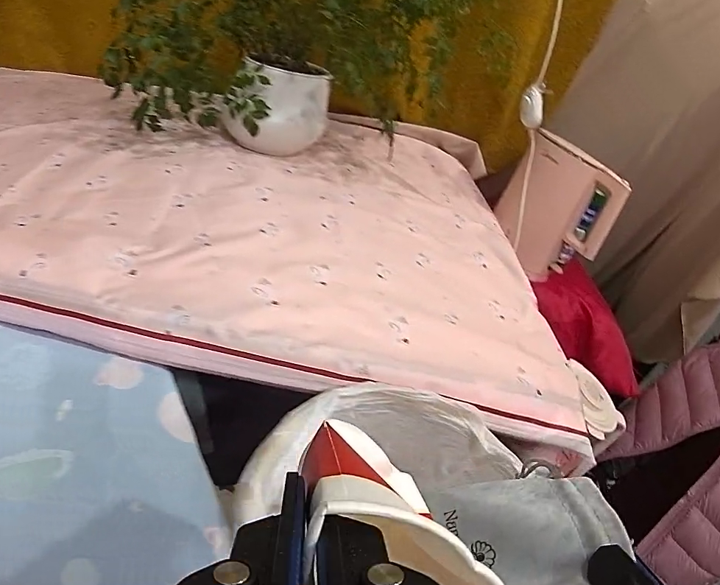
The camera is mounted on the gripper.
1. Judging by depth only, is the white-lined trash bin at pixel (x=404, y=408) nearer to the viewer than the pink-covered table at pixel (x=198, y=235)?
yes
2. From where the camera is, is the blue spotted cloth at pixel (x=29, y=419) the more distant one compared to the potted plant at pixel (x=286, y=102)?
no
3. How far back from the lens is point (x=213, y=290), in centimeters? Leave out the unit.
36.2
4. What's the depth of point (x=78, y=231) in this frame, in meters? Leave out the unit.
0.364
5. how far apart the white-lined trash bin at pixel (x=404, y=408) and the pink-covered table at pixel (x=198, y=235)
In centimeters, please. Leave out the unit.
25.6
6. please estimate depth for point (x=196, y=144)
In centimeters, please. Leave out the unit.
60.9
